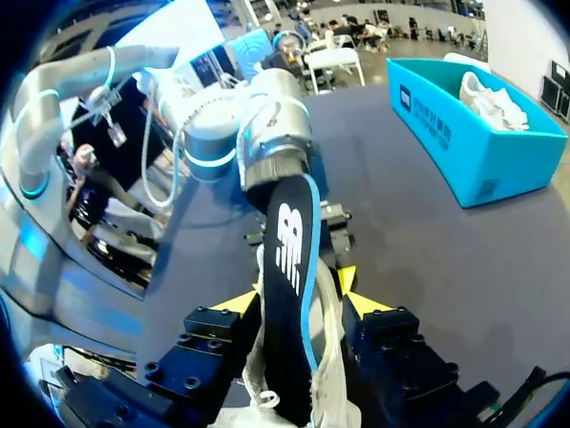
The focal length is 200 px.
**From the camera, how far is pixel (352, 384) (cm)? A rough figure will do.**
It's 14 cm away.

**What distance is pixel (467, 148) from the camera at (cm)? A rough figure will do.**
That's 17 cm.

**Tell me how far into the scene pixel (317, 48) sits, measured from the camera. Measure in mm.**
Close to 2090 mm.

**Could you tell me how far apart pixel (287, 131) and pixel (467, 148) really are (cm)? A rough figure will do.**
That's roughly 25 cm.

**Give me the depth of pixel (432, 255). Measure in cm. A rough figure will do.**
Around 21 cm.

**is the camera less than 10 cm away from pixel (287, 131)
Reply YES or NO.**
NO.

